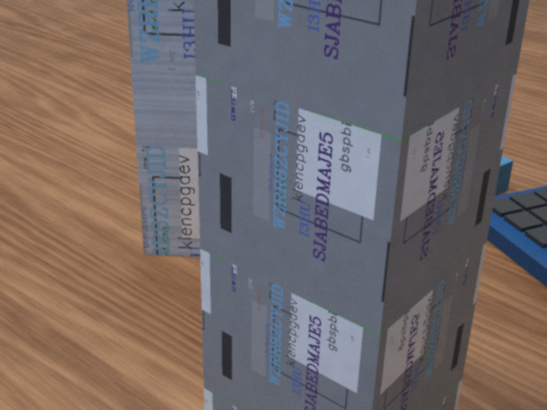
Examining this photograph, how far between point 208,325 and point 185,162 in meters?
0.15

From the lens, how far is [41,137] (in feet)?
1.97

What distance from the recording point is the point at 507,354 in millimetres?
389

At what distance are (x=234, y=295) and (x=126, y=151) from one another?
0.33m

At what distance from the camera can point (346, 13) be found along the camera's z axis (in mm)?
205

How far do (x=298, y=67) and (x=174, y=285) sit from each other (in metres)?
0.23

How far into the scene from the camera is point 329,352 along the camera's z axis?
0.843 feet

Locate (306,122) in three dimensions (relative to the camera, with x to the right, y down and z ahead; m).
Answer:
(0.009, -0.024, 0.227)

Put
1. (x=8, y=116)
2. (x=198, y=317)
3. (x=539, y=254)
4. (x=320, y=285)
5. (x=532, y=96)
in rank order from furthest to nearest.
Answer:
(x=532, y=96), (x=8, y=116), (x=539, y=254), (x=198, y=317), (x=320, y=285)

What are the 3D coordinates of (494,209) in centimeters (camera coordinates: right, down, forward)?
(13.4, 0.3, 48.3)

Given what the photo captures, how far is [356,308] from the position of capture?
0.24 metres

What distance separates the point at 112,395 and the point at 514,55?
226 millimetres

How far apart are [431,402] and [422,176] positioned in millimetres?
111

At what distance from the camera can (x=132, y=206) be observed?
0.51 metres

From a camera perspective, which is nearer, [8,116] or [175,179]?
[175,179]

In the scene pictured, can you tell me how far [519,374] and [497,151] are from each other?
15.2cm

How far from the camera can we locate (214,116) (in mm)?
251

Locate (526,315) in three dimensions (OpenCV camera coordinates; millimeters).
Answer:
(132, 58, 416)

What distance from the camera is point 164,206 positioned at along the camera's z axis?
0.44 meters

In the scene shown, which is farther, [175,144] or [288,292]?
[175,144]

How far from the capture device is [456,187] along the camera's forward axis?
249 millimetres

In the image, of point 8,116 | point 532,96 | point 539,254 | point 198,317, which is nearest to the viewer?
point 198,317
